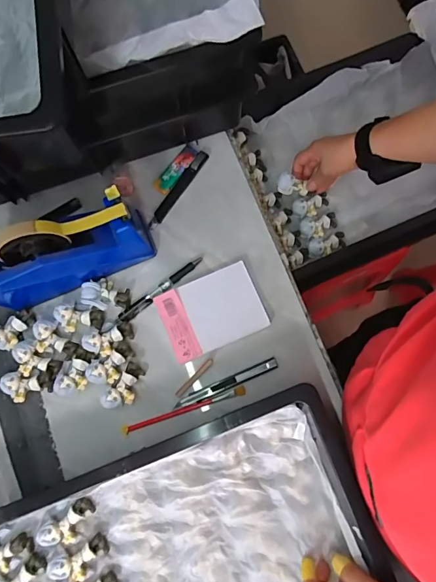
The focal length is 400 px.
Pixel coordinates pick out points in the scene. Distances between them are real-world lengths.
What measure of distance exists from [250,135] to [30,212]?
1.231 feet

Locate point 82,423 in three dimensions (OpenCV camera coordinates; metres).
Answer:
(-0.172, 0.169, 0.517)

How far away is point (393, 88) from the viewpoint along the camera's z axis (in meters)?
0.68

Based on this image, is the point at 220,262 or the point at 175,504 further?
the point at 220,262

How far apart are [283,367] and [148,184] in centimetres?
32.4

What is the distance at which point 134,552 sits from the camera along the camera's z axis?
45.2cm

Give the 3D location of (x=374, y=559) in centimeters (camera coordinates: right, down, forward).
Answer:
(16.1, 27.7, 40.0)

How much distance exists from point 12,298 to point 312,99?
1.799 ft

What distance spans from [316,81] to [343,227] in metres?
0.24

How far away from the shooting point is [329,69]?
0.64 meters

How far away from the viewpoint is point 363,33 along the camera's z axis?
131.4 cm

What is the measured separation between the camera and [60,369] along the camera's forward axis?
1.700 feet

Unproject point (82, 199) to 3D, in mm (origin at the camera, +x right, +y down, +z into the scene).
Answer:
(-192, -130, 581)

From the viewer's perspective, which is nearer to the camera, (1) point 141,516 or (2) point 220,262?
(1) point 141,516

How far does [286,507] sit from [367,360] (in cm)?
19.4

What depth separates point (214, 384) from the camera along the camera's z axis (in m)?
0.51

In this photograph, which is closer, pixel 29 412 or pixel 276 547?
pixel 276 547

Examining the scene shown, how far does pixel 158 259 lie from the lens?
0.56 m

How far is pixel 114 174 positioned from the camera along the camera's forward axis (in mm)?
579

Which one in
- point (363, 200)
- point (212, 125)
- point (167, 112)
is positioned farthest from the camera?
point (363, 200)

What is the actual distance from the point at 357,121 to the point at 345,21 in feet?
2.84

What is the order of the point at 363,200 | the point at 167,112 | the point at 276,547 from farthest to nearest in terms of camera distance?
the point at 363,200 > the point at 167,112 > the point at 276,547

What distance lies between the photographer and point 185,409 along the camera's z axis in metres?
0.51
